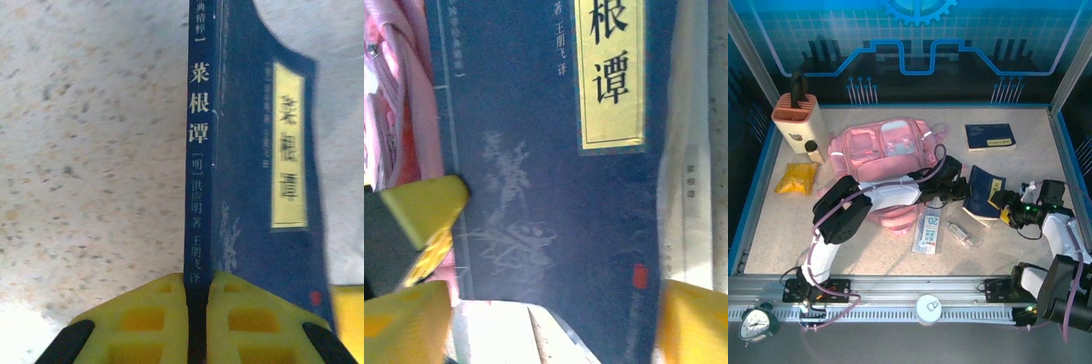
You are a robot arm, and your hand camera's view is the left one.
Is it more than 7 cm from the camera to the blue book near x=253, y=189?
Yep

Is it more than 6 cm from the camera to pixel x=17, y=187?
Yep

Is it more than 24 cm from the camera to pixel x=18, y=210?
Nope

Is it more than 4 cm from the camera to pixel x=218, y=303?
Yep

Is it more than 58 cm from the camera to pixel x=341, y=159?
Nope

